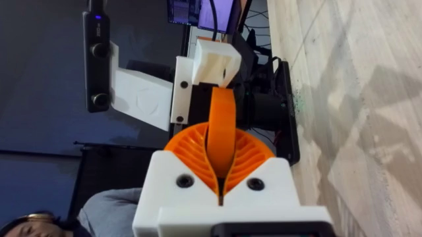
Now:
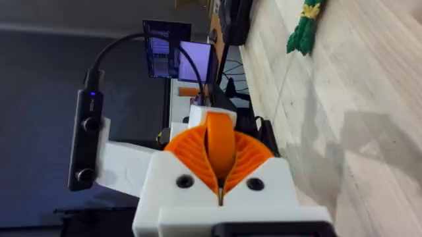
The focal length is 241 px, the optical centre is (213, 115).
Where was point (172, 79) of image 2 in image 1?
[191, 27]
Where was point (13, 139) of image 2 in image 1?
[36, 73]
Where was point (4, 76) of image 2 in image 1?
[25, 10]
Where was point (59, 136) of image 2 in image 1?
[78, 75]
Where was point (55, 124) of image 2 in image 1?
[75, 63]
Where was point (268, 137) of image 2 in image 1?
[283, 77]
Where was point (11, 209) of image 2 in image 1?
[36, 137]
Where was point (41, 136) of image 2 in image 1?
[62, 73]
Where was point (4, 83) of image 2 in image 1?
[26, 16]
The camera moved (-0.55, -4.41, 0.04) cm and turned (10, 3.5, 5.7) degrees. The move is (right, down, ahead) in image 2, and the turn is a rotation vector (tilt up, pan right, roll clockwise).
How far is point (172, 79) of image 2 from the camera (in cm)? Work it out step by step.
Match in image 1: (191, 27)
Lens distortion: small
Corrected for the turn = (191, 27) rotated by (-10, -3.5, -5.7) degrees = (171, 75)
Parallax in y = 75 - 79 = -4 px, too small to triangulate
Depth by eye ≈ 248.2 cm
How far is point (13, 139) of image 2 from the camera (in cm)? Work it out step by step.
Match in image 1: (36, 73)
Lens distortion: small
Corrected for the turn = (36, 73) rotated by (-10, -3.5, -5.7) degrees = (13, 134)
Parallax in y = 134 - 139 = -5 px, too small to triangulate
Depth by eye ≈ 195.7 cm
